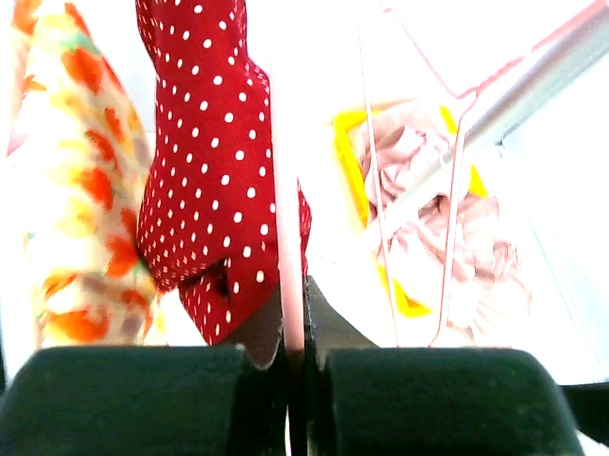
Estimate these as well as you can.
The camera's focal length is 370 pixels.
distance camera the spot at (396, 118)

Somewhere near 66.1 cm.

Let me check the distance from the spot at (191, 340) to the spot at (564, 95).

That's roughly 81.3 cm.

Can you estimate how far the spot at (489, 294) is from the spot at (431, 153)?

Straight line: 24.1 cm.

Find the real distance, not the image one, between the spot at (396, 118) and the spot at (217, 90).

About 55.1 cm, straight-line.

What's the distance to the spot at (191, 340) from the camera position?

About 53.1 cm.

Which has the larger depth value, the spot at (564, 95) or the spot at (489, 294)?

The spot at (564, 95) is the farther one.

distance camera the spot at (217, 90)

I'd estimate 16.8 cm.

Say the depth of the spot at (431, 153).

I'd estimate 56.6 cm.

